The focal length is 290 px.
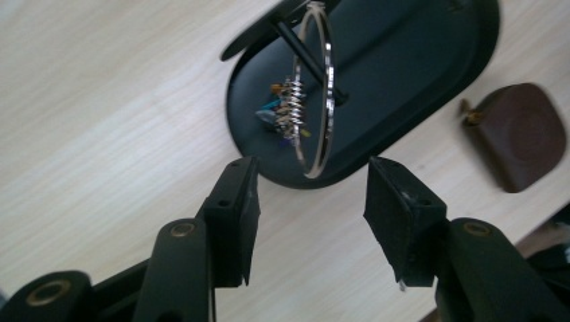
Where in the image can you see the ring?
(330, 94)

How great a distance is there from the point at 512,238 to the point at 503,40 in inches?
9.02

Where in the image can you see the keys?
(289, 112)

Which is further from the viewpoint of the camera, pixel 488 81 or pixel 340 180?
pixel 488 81

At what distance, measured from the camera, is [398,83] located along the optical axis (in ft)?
0.999

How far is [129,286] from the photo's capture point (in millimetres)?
64

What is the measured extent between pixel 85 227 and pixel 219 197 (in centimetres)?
26.7

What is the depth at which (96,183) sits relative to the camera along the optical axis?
0.273 meters

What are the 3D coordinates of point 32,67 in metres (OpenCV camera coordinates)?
(-0.223, -0.083, 0.256)

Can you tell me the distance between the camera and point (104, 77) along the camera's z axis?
0.265 metres

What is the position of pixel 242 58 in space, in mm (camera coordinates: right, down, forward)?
(-40, -98, 277)

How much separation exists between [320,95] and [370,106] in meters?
0.054

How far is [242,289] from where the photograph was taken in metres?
0.305

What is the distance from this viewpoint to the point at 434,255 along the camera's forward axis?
7.5 cm

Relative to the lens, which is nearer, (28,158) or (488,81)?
(28,158)

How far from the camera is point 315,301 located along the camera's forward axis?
318 mm

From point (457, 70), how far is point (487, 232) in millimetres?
305

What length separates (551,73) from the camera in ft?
1.091

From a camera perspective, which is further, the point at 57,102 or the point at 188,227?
the point at 57,102
